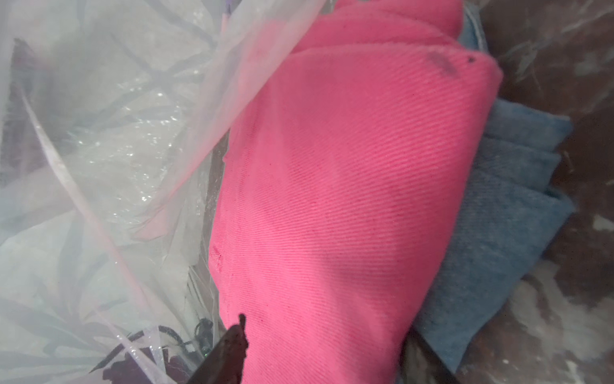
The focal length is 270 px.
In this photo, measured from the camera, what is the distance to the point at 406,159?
0.081 m

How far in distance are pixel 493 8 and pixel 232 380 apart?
7.50 inches

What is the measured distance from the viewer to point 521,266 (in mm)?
98

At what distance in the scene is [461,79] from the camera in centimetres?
7.3

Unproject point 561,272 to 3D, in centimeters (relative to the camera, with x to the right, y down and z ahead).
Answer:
(10.4, 3.0, 10.5)

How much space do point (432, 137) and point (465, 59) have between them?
0.87 inches

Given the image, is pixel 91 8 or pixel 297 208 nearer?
pixel 297 208

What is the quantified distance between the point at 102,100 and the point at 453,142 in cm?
73.1

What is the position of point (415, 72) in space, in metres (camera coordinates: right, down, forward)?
(0.033, -0.034, 0.079)

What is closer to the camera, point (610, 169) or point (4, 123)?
point (610, 169)

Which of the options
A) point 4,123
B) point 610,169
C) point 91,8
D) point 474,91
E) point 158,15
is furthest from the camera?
point 158,15

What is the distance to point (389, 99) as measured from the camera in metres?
0.085

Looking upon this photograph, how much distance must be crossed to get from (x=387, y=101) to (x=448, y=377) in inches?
2.87

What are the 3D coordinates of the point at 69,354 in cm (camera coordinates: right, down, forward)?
(-53.4, 34.2, 64.1)

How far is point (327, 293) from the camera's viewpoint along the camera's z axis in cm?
10.4

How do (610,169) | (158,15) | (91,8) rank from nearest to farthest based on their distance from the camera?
(610,169)
(91,8)
(158,15)

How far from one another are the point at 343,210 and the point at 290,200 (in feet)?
0.111

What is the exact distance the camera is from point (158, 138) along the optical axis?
0.658m

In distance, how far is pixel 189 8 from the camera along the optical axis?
2.115 feet

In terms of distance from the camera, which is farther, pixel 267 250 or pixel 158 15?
pixel 158 15

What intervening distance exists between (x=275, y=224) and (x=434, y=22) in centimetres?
10.4

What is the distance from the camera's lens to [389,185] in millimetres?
85

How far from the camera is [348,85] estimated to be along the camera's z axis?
3.89 inches
